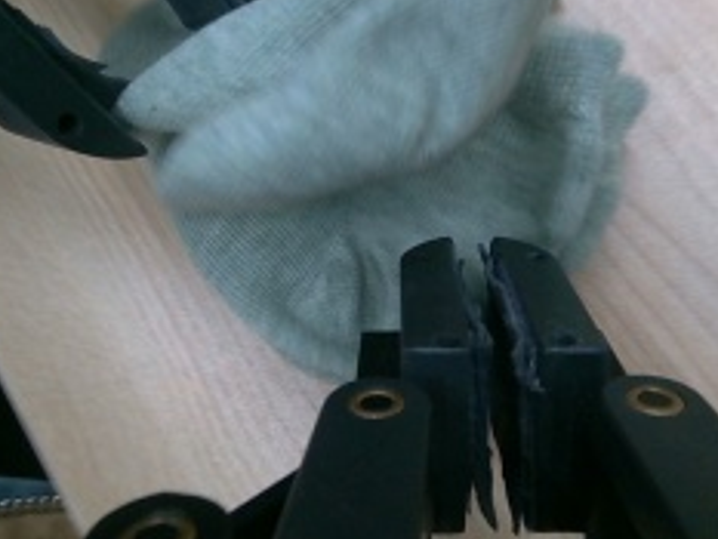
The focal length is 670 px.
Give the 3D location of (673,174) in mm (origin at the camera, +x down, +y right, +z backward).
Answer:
(-17, 56, -115)

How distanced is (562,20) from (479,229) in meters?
0.048

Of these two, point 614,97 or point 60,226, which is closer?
point 614,97

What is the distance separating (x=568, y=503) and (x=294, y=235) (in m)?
0.065

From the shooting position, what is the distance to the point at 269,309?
0.378 feet

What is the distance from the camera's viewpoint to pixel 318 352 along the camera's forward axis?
0.113m

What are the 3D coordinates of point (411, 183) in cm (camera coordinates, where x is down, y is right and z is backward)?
(-1.5, 0.9, -11.2)

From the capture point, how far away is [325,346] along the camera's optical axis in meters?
0.113

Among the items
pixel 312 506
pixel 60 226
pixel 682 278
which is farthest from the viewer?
pixel 60 226

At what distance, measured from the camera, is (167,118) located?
0.307 feet

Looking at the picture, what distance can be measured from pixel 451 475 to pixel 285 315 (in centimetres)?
5.6

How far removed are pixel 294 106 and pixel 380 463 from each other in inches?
2.21

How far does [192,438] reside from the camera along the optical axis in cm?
12.7

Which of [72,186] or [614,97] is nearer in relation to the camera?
[614,97]

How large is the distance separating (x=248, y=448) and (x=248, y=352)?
1.7 cm

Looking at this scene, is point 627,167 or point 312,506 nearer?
point 312,506

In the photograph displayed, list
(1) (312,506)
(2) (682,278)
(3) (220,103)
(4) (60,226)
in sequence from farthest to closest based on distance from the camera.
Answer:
(4) (60,226), (2) (682,278), (3) (220,103), (1) (312,506)

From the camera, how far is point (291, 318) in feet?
0.378

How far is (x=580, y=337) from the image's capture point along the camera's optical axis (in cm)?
6.3

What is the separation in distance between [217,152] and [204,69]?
1.1cm

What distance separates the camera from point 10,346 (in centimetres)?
14.1

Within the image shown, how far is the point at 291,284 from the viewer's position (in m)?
0.115

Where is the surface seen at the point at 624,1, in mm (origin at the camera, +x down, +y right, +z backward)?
(-51, 51, -123)
